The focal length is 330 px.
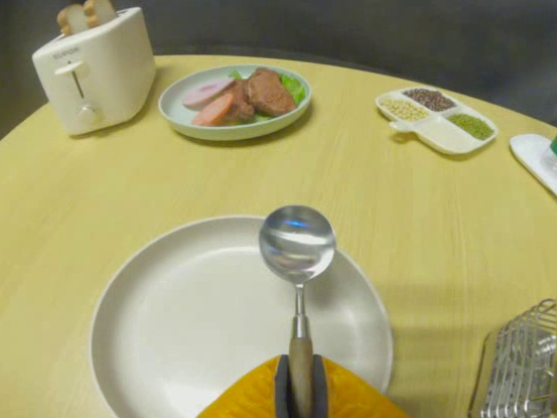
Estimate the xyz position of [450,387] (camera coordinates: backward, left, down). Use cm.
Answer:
(-19.7, -13.4, 15.9)

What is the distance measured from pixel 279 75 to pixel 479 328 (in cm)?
48.1

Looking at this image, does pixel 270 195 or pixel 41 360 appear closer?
pixel 41 360

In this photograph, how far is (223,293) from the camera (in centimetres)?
25.5

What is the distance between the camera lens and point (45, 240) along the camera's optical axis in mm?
309

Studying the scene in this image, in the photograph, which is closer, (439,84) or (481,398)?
(481,398)

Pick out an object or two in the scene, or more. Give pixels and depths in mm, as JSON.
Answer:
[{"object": "white plate", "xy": [179, 325], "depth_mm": 235}]

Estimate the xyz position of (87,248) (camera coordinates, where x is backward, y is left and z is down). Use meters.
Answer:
(-0.301, 0.200, 0.042)

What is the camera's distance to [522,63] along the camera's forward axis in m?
0.451

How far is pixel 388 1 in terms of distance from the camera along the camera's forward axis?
0.477m

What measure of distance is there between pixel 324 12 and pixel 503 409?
728mm

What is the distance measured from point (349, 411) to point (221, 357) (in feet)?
0.514

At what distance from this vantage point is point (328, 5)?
1.727ft

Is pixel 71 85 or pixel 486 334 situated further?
pixel 71 85

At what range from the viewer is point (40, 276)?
276 millimetres

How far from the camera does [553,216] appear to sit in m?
0.314

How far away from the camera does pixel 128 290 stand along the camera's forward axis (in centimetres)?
24.1

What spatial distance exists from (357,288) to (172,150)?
0.976 feet
